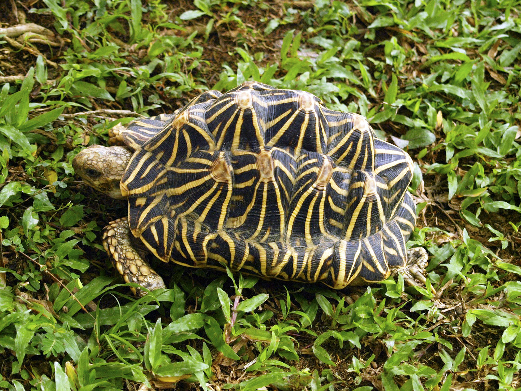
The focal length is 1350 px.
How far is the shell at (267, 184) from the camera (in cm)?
113.0
